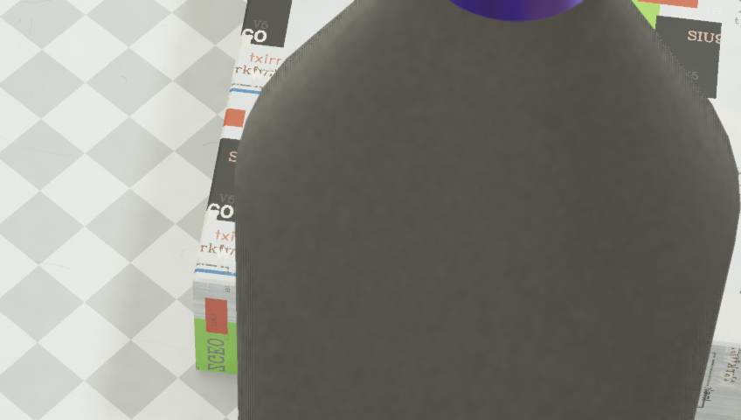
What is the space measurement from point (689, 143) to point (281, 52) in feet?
0.94

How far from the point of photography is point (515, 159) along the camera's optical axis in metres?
0.46

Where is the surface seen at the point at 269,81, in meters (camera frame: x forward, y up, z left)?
(0.510, 0.023, 0.018)

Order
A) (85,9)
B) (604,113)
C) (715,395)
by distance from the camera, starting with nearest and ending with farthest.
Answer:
(604,113)
(715,395)
(85,9)

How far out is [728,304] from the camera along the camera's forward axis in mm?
716

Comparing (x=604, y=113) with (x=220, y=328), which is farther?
(x=220, y=328)

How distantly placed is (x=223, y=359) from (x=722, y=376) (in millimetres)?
128

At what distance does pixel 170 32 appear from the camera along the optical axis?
0.81 meters

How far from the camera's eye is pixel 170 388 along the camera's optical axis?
74.8 cm

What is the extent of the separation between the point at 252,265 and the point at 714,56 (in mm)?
295

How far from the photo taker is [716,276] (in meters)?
0.49

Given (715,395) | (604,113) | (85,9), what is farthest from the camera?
(85,9)

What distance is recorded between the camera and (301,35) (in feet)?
2.50

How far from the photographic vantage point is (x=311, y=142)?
18.81 inches

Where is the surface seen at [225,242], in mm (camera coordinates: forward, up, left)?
(722, -8, 36)

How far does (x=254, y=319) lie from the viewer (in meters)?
0.51

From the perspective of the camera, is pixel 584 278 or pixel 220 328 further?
pixel 220 328

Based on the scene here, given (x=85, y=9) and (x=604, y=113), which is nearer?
(x=604, y=113)

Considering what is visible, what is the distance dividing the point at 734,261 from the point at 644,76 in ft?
0.86

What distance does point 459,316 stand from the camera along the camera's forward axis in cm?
47.0

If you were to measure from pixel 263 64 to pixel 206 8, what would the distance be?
7.1cm

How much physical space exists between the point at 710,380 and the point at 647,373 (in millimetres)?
239

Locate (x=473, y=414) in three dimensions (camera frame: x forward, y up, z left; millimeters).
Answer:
(481, -34, -17)
